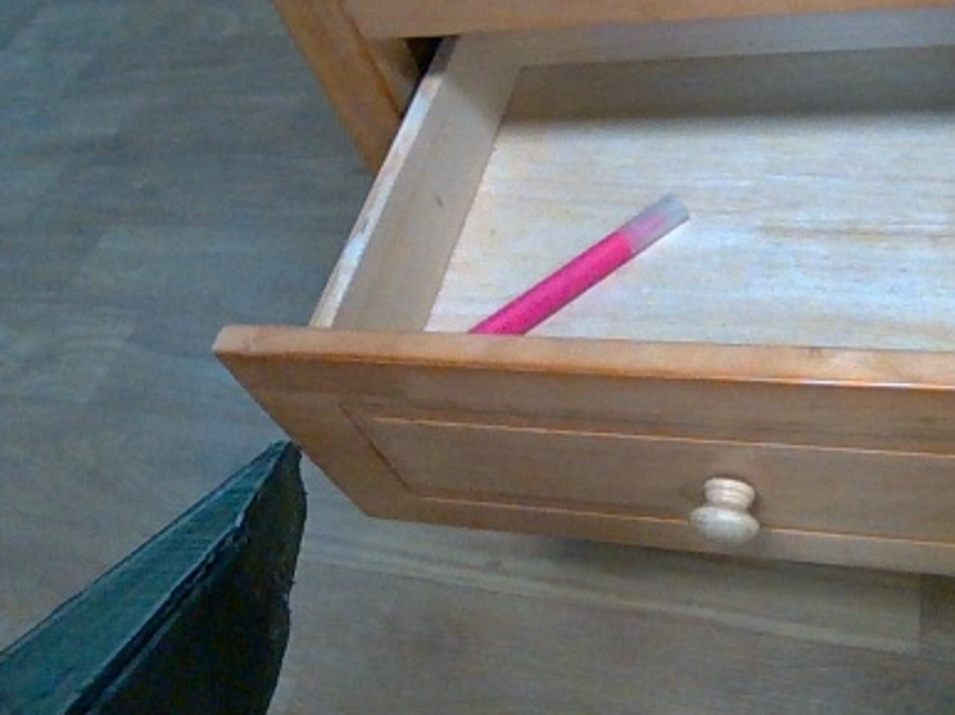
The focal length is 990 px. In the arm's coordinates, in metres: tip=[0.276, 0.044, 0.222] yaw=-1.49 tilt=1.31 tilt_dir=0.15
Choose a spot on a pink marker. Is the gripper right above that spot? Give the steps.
Pink marker: pixel (592, 265)
Where the gripper would land: below the picture
Offset right in the picture ≈ -0.077 m
Offset up in the picture ≈ 0.265 m
Picture right, in the arm's axes = (cos(yaw), sin(yaw)) = (cos(-1.49), sin(-1.49)) = (0.081, -0.997)
Picture up, in the arm's axes = (-sin(yaw), cos(yaw)) = (0.997, 0.081)
Move = offset right × picture right + offset up × picture up = -0.077 × (0.081, -0.997) + 0.265 × (0.997, 0.081) = (0.258, 0.098) m
Target = tip + move = (0.276, 0.044) + (0.258, 0.098) = (0.534, 0.142) m
Length of the move = √(0.258² + 0.098²) = 0.276 m
Lined up (within 0.02 m)? 0.276 ≥ 0.02, so no
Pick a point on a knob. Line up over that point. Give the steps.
Knob: pixel (723, 520)
Where the gripper would land: below the picture
Offset right in the picture ≈ -0.023 m
Offset up in the picture ≈ 0.116 m
Picture right, in the arm's axes = (cos(yaw), sin(yaw)) = (cos(-1.49), sin(-1.49)) = (0.081, -0.997)
Picture up, in the arm's axes = (-sin(yaw), cos(yaw)) = (0.997, 0.081)
Move = offset right × picture right + offset up × picture up = -0.023 × (0.081, -0.997) + 0.116 × (0.997, 0.081) = (0.114, 0.032) m
Target = tip + move = (0.276, 0.044) + (0.114, 0.032) = (0.390, 0.076) m
Length of the move = √(0.114² + 0.032²) = 0.118 m
Lined up already (within 0.02 m)? 0.118 ≥ 0.02, so no
